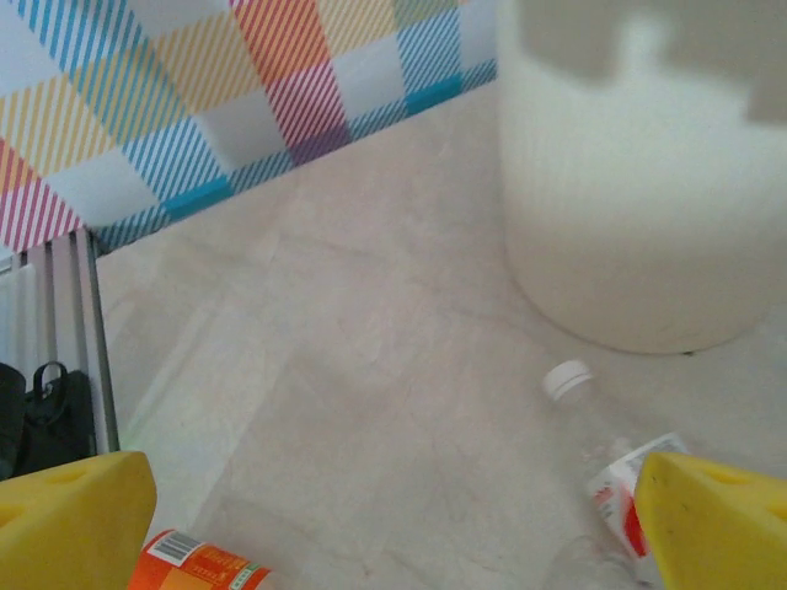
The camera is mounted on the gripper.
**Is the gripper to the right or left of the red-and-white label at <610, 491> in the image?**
left

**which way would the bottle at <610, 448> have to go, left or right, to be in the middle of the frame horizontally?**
left

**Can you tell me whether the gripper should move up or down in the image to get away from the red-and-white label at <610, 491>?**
up

